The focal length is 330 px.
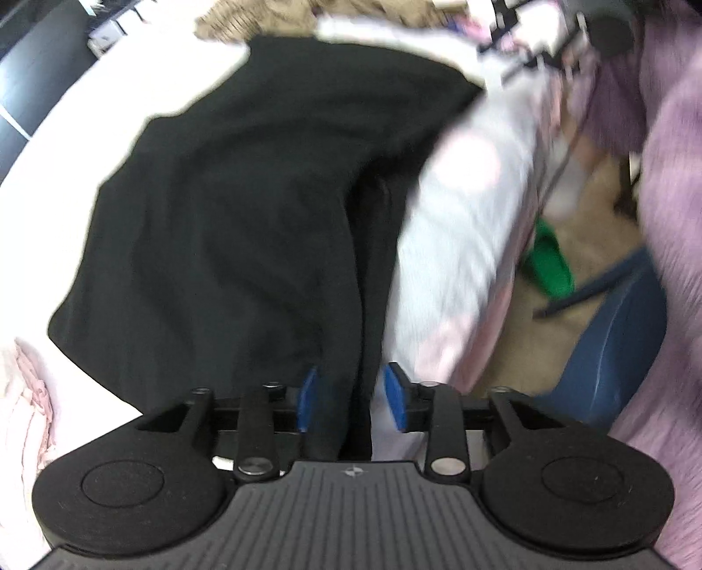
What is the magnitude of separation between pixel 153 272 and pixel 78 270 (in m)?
0.144

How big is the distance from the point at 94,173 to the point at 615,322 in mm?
660

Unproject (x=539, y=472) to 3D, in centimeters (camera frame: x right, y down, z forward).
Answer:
(3.7, 3.6, 5.1)

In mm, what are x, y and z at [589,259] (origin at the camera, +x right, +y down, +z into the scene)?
(674, -93, 755)

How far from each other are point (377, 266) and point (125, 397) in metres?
0.230

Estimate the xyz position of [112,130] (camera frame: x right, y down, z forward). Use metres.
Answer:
(-0.426, -0.287, 0.407)

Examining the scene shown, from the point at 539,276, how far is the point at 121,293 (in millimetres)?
815

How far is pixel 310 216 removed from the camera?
23.6 centimetres

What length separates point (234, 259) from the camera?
237 mm

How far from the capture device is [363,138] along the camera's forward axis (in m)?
0.262

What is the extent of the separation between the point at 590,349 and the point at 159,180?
446 millimetres

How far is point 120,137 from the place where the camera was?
1.244 feet

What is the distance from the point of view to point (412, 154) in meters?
0.251

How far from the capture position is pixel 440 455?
63 mm

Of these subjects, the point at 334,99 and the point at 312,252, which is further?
the point at 334,99

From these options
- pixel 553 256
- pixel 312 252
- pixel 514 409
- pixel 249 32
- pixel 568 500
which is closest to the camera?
pixel 568 500

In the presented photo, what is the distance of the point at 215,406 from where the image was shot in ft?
0.295

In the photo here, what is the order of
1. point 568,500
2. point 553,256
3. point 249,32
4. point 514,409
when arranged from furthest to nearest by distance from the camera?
1. point 553,256
2. point 249,32
3. point 514,409
4. point 568,500

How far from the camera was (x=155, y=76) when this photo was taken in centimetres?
45.7

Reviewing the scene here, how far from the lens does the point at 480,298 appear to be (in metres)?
0.215

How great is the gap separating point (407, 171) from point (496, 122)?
0.117m

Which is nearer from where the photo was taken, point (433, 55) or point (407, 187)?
point (407, 187)

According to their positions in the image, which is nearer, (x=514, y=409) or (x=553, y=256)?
(x=514, y=409)
